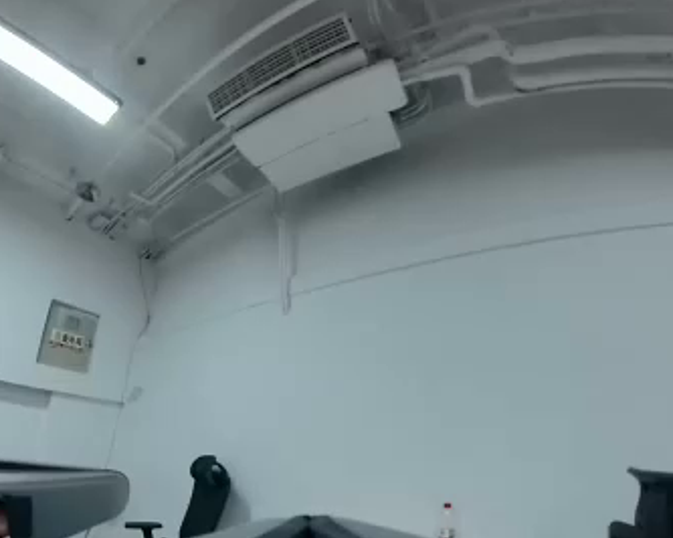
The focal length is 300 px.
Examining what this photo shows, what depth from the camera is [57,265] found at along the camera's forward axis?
83.76 inches

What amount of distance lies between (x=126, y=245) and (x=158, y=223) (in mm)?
464

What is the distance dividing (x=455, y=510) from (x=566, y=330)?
36.11 inches

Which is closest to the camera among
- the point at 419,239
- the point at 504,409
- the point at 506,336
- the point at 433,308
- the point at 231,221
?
the point at 504,409

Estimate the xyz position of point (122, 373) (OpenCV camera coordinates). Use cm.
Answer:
(-195.9, 84.1, 227.7)

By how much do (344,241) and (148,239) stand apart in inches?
83.72

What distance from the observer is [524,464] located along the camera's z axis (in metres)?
0.956

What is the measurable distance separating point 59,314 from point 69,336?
21.2cm

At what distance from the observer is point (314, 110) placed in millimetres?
1704

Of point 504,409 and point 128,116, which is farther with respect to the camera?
point 128,116

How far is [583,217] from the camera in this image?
4.542ft

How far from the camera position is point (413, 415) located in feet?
4.125

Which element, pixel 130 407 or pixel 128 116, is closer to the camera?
pixel 128 116

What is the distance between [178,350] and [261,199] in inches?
57.33

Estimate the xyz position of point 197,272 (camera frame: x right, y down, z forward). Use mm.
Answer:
(-1238, -15, 2612)

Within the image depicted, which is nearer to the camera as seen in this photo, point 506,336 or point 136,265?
point 506,336

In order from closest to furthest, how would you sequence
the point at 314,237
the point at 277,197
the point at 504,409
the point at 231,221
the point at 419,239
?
the point at 504,409
the point at 419,239
the point at 314,237
the point at 277,197
the point at 231,221

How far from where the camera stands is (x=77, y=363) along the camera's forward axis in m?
1.990

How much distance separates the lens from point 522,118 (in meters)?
1.885

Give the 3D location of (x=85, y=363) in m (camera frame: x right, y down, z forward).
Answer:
(-2.154, 0.672, 2.046)

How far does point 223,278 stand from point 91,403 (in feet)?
5.233

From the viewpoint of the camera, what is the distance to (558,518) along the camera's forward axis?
777 millimetres

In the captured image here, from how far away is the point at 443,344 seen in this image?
137.1 cm
